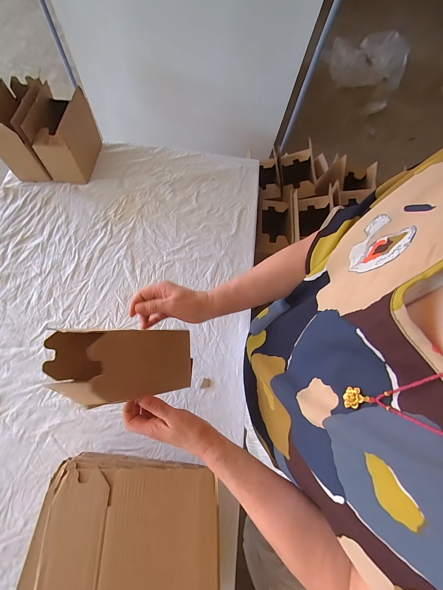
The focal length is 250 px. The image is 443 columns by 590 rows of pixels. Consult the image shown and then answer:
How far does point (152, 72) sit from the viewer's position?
91.4 centimetres

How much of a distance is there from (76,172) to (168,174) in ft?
0.960

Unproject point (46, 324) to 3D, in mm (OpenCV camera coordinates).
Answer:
(-479, 81, 645)

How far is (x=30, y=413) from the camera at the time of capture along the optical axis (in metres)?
0.552

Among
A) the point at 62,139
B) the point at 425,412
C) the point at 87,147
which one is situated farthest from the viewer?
the point at 87,147

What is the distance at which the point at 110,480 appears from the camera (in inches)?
16.90

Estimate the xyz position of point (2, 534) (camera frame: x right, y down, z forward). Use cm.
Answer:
(-45.6, 49.7, 46.4)

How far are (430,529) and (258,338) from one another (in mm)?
286

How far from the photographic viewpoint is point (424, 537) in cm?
15.3

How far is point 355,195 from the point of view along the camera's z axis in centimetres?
90.0

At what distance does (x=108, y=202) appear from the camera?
2.662 feet

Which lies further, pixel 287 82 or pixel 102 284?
pixel 287 82

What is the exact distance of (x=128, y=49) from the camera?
2.768 feet

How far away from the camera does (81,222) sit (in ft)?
2.540

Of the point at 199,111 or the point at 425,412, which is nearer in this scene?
the point at 425,412

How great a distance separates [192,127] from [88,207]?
2.123ft

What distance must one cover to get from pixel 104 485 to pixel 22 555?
0.267 m

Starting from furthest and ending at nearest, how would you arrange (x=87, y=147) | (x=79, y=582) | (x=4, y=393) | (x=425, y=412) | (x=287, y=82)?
1. (x=287, y=82)
2. (x=87, y=147)
3. (x=4, y=393)
4. (x=79, y=582)
5. (x=425, y=412)

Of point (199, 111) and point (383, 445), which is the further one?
point (199, 111)

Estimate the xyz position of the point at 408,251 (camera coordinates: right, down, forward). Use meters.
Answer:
(0.140, -0.032, 0.207)

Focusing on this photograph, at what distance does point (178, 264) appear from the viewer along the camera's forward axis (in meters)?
0.759

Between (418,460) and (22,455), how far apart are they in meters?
0.729

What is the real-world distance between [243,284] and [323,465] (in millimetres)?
251
